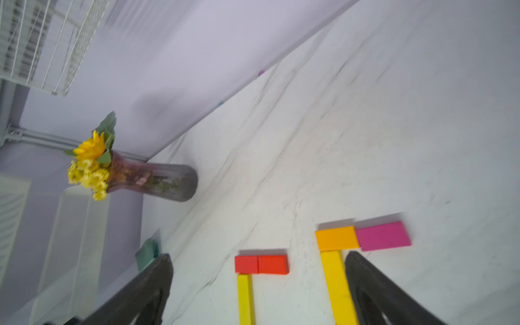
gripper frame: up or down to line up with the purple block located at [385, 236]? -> It's down.
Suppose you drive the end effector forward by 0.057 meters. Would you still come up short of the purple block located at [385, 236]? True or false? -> True
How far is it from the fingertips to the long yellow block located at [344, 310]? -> 0.254 meters.
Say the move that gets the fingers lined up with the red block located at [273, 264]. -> Correction is 0.029 meters right and 0.224 meters down.
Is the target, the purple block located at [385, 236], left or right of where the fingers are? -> From what I can see, right.
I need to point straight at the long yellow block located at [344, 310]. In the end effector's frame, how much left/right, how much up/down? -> Move 0.123 meters right and 0.207 meters down.
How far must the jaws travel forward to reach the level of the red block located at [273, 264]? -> About 0.157 meters along the axis.
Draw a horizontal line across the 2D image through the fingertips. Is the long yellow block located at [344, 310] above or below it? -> In the 2D image, the long yellow block located at [344, 310] is below the fingertips.
